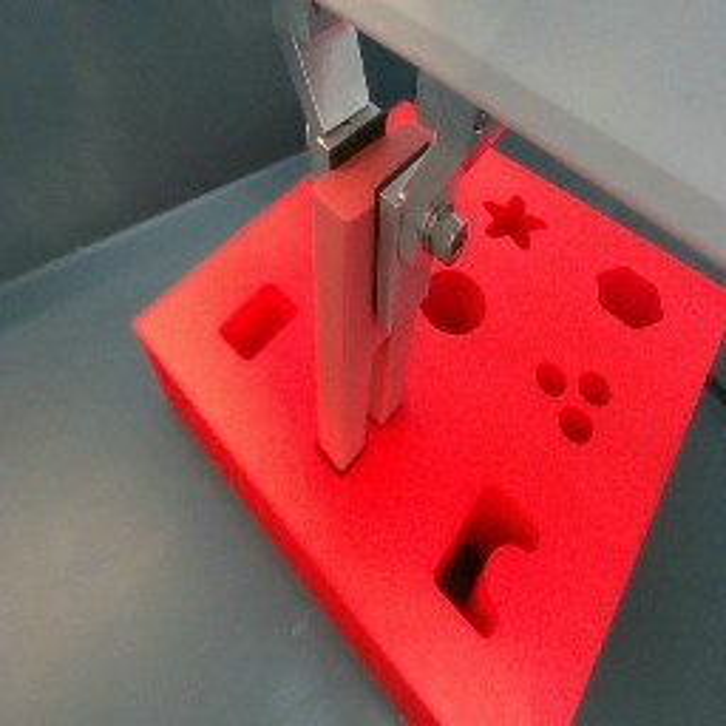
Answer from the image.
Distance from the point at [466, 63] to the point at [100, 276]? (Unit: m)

~0.314m

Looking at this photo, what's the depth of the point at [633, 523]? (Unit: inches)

~7.0in

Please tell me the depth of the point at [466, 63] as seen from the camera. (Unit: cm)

~7.5cm

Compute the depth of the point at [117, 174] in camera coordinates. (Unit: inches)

~12.6in

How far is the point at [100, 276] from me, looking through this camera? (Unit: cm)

~31.5cm

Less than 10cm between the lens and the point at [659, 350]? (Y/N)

N

